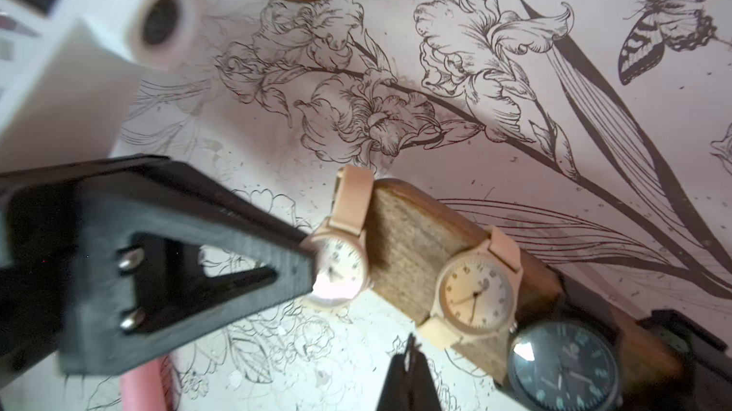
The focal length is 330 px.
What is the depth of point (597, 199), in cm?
20.9
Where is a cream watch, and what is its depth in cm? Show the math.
Pixel: (474, 307)
Endpoints: (438, 276), (516, 307)
Span in the image = sqrt((516 - 438)**2 + (307 - 276)**2) = 84 px
Actual span ~ 3.1 cm
Depth = focal length * actual span / span in the image = 330 * 3.1 / 84 = 12.2 cm
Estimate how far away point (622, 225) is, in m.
0.205
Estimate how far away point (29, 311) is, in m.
0.101
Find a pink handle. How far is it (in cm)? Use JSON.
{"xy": [140, 383], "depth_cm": 24.2}
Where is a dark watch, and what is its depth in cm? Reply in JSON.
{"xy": [564, 369], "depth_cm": 12.4}
